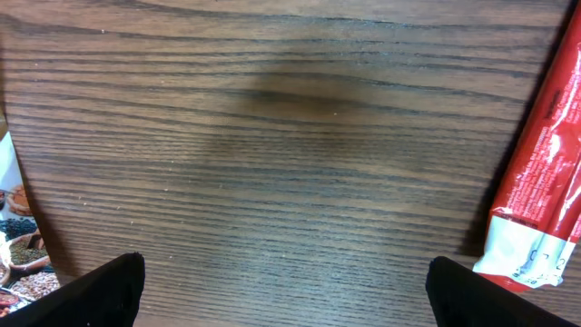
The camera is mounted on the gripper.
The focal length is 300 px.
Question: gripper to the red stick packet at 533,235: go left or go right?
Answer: right

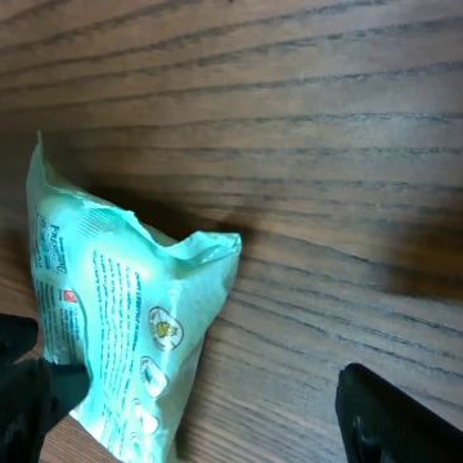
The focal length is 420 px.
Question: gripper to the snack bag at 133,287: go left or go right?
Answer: left

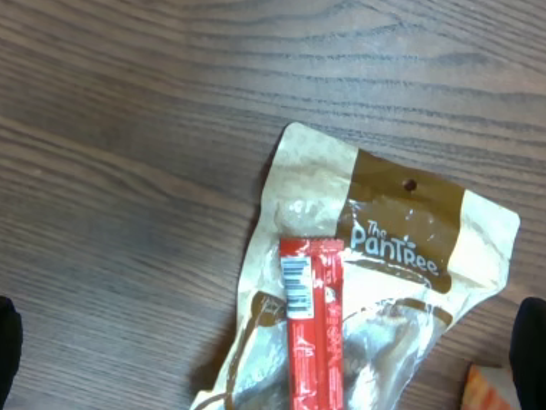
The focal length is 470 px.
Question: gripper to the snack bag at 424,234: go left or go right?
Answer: right

